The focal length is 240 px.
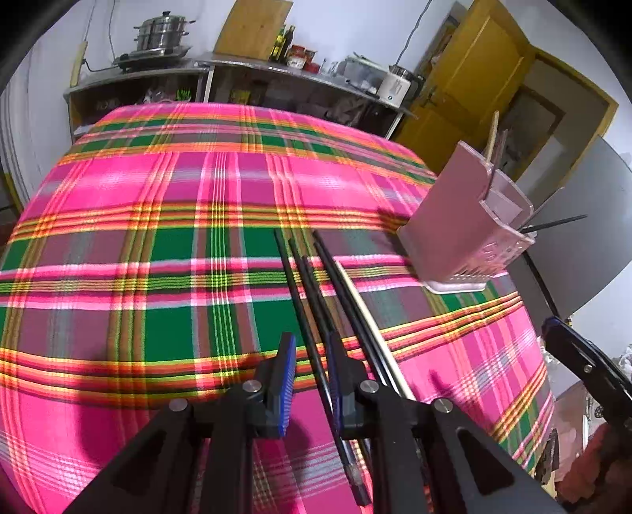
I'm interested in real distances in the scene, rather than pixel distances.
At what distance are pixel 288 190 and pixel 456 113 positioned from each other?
169.6cm

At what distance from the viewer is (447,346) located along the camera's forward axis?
0.686 feet

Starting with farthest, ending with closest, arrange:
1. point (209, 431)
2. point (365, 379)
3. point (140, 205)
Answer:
point (140, 205) > point (365, 379) > point (209, 431)

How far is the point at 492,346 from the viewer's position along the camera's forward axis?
0.236 m

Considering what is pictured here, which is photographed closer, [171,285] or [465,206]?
[171,285]

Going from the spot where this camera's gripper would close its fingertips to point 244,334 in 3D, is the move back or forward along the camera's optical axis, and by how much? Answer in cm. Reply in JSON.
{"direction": "forward", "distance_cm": 2.5}

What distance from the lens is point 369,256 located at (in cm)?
24.0

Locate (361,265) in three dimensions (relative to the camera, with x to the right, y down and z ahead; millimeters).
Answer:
(46, -10, 229)

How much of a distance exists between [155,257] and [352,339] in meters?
0.168

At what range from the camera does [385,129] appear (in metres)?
1.228

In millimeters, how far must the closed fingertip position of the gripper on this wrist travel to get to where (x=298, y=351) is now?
37

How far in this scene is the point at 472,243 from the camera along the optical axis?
0.638ft

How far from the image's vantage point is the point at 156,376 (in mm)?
118

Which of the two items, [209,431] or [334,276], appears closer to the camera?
[209,431]

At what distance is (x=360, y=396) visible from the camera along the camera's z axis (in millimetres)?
74

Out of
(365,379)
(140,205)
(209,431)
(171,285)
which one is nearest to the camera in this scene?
(209,431)

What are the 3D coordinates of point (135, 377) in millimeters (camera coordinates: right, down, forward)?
(-110, 63, 112)

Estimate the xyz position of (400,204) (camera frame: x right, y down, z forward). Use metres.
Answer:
(0.130, -0.108, 0.334)

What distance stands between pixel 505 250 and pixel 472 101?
1.719 meters

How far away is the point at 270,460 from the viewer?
0.114 metres

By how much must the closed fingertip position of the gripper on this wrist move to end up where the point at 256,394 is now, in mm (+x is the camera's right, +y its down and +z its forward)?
(-19, 6, -55)

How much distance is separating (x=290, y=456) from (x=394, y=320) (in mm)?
141

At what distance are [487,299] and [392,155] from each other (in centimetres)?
36.9

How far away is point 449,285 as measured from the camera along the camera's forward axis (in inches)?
9.83

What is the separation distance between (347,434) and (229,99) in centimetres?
151.9

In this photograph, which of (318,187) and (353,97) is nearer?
(318,187)

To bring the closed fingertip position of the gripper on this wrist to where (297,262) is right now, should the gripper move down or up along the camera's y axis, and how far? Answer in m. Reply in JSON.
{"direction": "up", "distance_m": 0.047}
